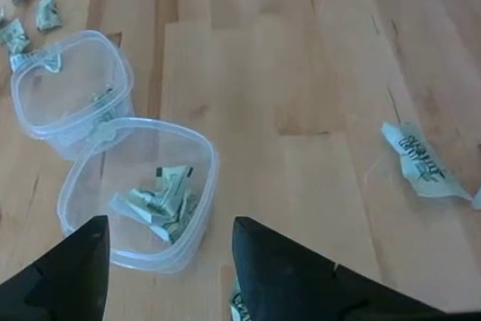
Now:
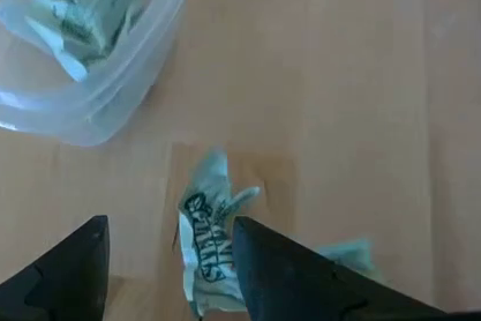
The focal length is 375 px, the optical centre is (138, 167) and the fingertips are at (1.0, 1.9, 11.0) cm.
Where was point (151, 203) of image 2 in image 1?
[214, 302]
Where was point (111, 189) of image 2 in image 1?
[189, 297]
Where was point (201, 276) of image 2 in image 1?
out of view
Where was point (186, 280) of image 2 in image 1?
out of view
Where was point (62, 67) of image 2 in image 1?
[153, 231]
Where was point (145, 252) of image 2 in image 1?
out of view
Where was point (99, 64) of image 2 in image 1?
[172, 226]
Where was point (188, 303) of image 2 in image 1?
out of view
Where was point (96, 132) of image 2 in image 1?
[177, 266]
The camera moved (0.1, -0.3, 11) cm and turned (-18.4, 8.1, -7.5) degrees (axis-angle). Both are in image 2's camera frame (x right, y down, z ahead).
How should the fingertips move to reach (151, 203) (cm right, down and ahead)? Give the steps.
Same point in image 1: (214, 302)
Lens distortion: small, but the parallax is too slight for a reliable depth
Depth by eye ≈ 12.8 cm
Right of the camera = (x - centre x) × depth / focal length = (151 - 138) × 12.8 / 375 = 0.4 cm
Down from the camera = (y - centre y) × depth / focal length = (203 - 167) × 12.8 / 375 = 1.2 cm
Offset = (right, down, depth) - fingertips = (0.4, 1.2, 12.8) - (1.0, 1.9, 11.0) = (-0.6, -0.7, 1.8) cm
If I closed now, would that point be between the fingertips? no
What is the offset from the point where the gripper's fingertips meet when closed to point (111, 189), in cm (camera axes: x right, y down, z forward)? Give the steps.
Same point in image 1: (189, 297)
Lens distortion: small, but the parallax is too slight for a reliable depth
Depth by eye ≈ 13.0 cm
Right of the camera = (x - centre x) × depth / focal length = (111 - 138) × 13.0 / 375 = -0.9 cm
Down from the camera = (y - centre y) × depth / focal length = (189 - 167) × 13.0 / 375 = 0.8 cm
Offset = (right, down, depth) - fingertips = (-0.9, 0.8, 13.0) - (1.0, 1.9, 11.0) = (-1.9, -1.1, 2.0) cm
If I closed now, would that point be between the fingertips? no
